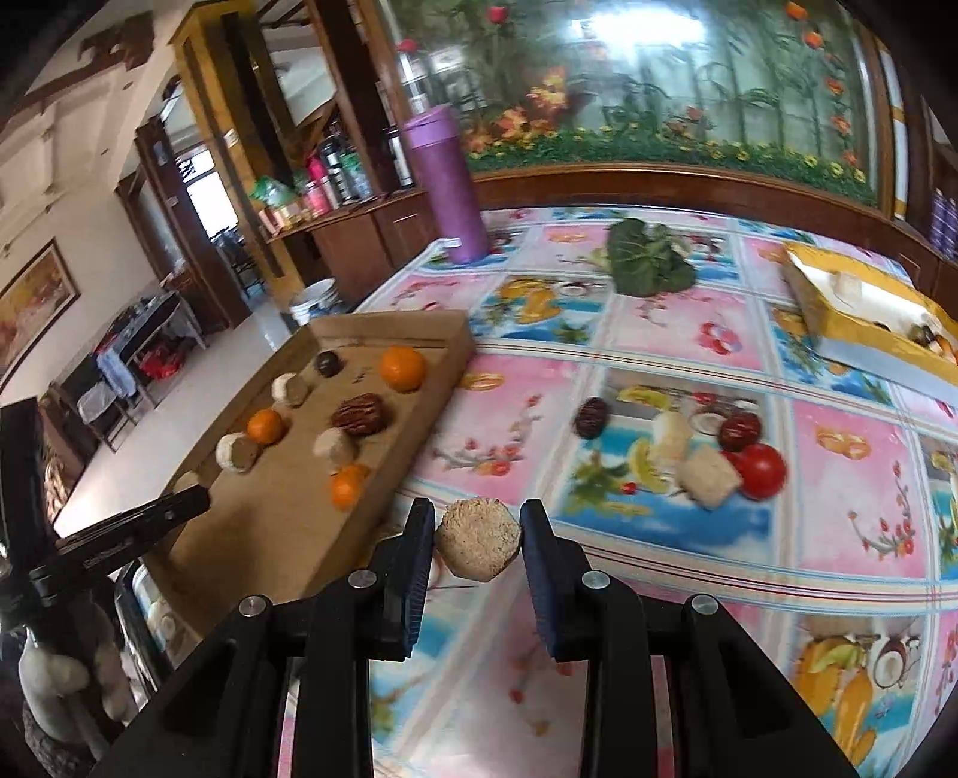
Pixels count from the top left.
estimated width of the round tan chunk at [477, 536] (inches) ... 1.0
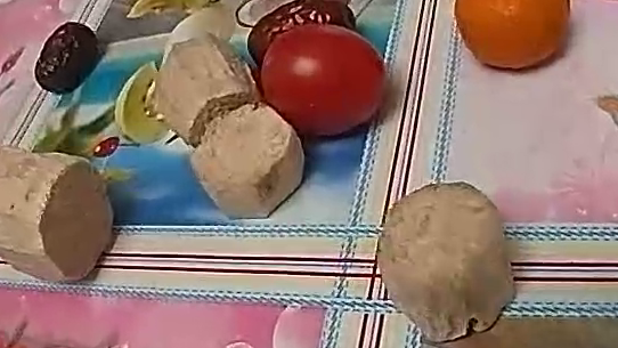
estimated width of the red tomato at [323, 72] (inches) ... 1.3
